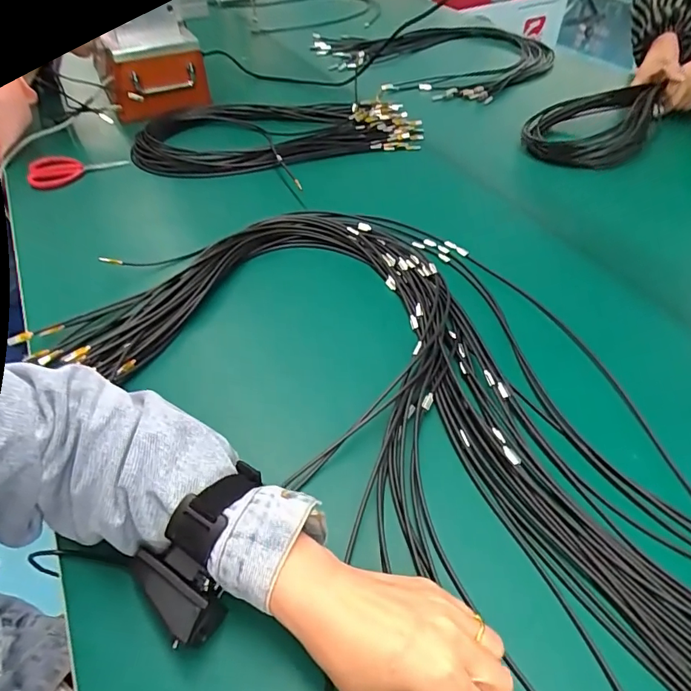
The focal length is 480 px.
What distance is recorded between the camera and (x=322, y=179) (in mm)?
825

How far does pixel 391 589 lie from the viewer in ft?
0.921

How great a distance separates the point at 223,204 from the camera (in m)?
0.776

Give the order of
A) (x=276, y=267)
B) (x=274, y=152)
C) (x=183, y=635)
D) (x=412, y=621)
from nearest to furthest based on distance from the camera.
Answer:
(x=412, y=621)
(x=183, y=635)
(x=276, y=267)
(x=274, y=152)

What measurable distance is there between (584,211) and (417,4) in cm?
138.8

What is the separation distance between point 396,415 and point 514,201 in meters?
0.610

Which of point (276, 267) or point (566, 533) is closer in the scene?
point (566, 533)

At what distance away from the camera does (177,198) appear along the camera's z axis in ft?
2.551

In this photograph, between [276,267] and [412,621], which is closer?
[412,621]

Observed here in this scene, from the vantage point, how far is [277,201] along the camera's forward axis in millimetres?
749

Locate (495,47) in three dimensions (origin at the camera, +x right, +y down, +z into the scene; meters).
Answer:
(0.366, -0.726, 1.165)

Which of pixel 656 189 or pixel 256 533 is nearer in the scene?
pixel 256 533

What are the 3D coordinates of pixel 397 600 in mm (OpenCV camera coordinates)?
(30, 146, 274)

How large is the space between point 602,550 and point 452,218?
67.0 cm

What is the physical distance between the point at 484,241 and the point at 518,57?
51.0cm

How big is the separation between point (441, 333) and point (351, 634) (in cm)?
28.3

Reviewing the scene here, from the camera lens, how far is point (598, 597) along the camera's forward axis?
33.3 cm

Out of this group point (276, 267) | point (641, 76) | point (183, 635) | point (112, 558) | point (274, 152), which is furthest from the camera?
point (641, 76)

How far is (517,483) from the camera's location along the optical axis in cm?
38.5

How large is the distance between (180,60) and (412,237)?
22.14 inches

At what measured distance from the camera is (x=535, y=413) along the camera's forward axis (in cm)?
43.4

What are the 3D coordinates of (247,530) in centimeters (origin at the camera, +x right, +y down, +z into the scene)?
(-5.9, 11.1, 28.6)

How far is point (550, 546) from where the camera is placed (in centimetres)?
35.7
